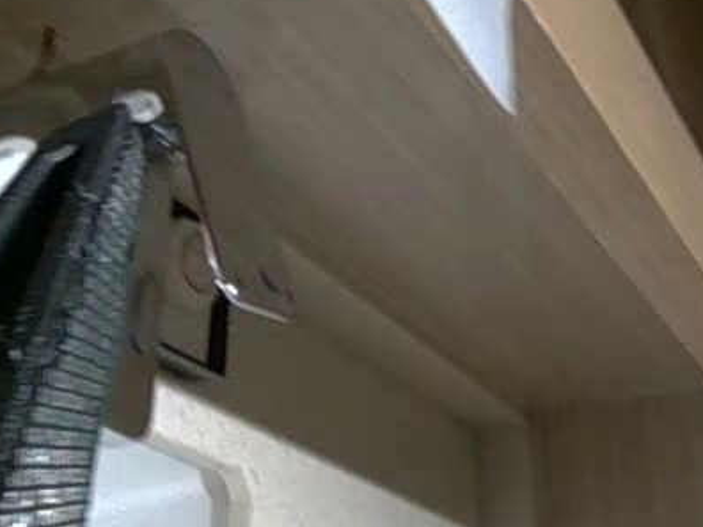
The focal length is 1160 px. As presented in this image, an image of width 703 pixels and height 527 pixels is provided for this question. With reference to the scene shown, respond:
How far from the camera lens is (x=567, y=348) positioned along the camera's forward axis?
2.582ft

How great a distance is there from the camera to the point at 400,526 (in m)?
0.769

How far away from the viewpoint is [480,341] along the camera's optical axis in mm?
772

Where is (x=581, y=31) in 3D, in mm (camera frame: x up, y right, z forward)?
(51, 51, 253)

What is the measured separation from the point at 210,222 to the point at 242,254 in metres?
0.014

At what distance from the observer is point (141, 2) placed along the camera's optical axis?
453 mm

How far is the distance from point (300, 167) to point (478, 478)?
398 mm

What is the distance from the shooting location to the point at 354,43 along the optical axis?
47.9cm

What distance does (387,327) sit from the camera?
74.0 centimetres

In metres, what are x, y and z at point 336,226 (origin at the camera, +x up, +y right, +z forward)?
(0.020, -0.008, 0.625)

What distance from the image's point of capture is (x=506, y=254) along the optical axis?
656 mm

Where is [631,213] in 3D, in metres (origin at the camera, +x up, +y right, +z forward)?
(0.013, 0.070, 0.292)

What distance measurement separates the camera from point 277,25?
46.7 cm

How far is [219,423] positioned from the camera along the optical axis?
611 millimetres
